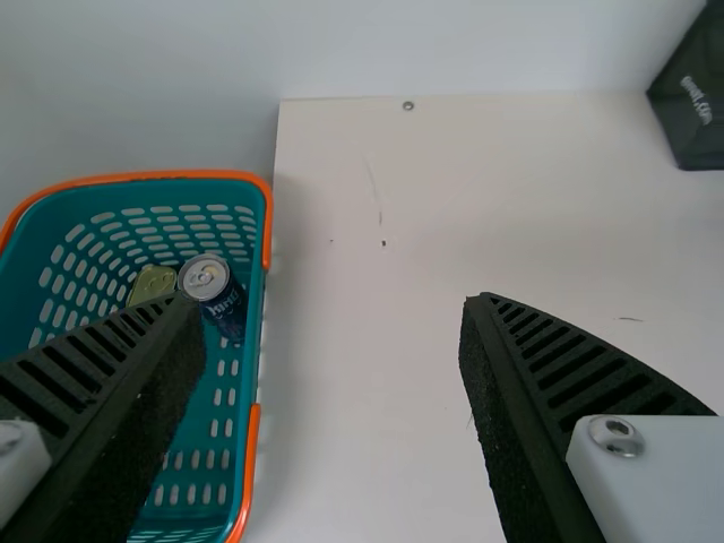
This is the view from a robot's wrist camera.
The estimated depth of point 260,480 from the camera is 0.389 meters.
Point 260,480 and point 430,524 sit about 0.151 meters from each other.
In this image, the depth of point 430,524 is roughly 0.370 meters.
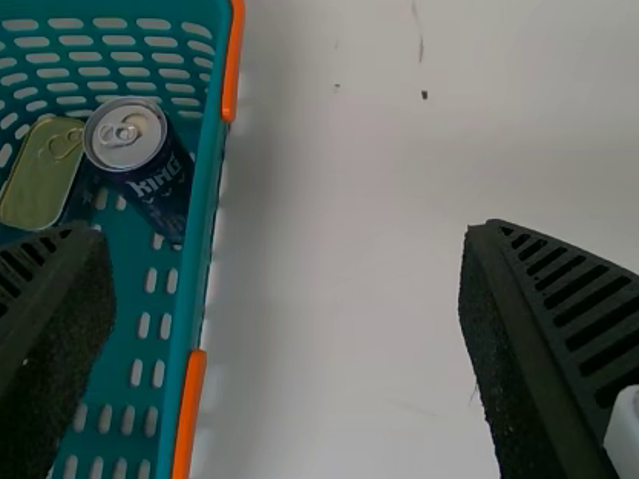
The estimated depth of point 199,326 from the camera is 0.312 meters.
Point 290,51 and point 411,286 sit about 0.181 meters from each other.
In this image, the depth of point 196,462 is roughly 0.331 meters.
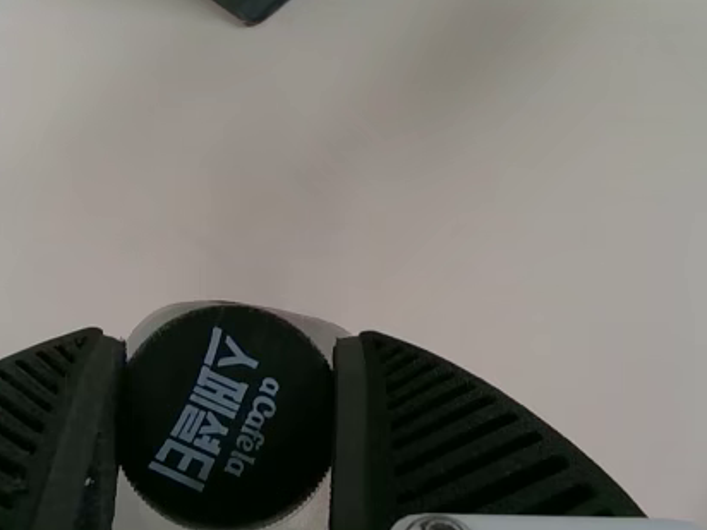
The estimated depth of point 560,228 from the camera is 0.392 meters.
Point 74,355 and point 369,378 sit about 0.050 meters from each other.
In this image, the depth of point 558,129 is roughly 0.420 meters.
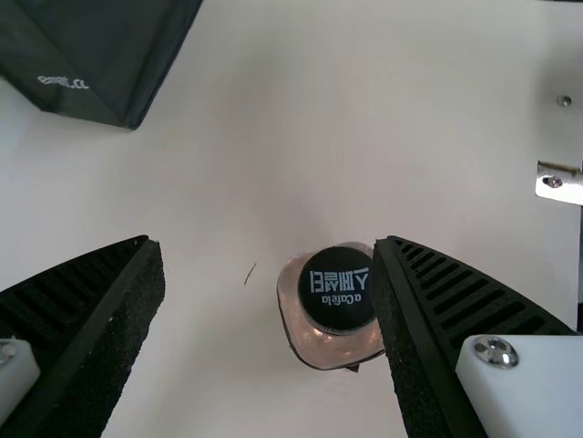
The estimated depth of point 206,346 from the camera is 0.314 meters.
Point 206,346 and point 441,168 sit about 0.281 meters from each other.
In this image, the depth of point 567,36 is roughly 0.398 meters.
